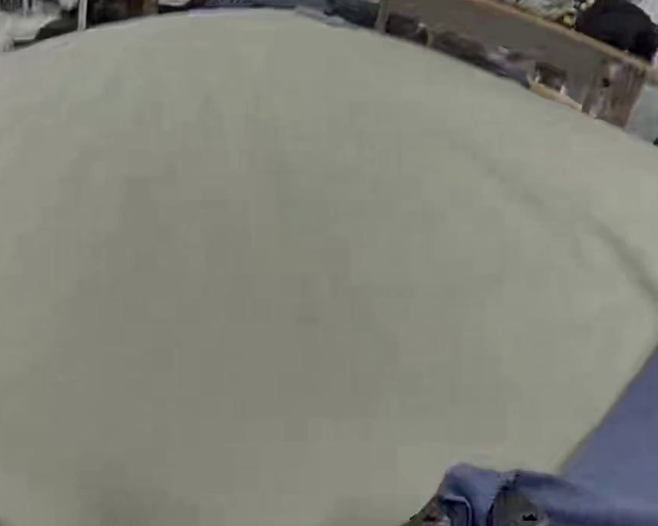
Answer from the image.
### distance camera the surface at (426, 14)
Options: 127cm | 17cm | 33cm | 65cm
127cm

### How do the surface at (225, 31) and the surface at (459, 0) compare, which is closer to the camera?
Options: the surface at (225, 31) | the surface at (459, 0)
the surface at (225, 31)

### How far do you reckon the surface at (583, 14) is from the surface at (459, 0)?
Options: 60cm | 39cm
39cm

### what is distance between the surface at (225, 31) and the surface at (441, 128)
Options: 29cm | 10cm | 17cm | 49cm
49cm

### Estimate the camera's range to the surface at (304, 165).
Options: 34cm | 65cm
34cm

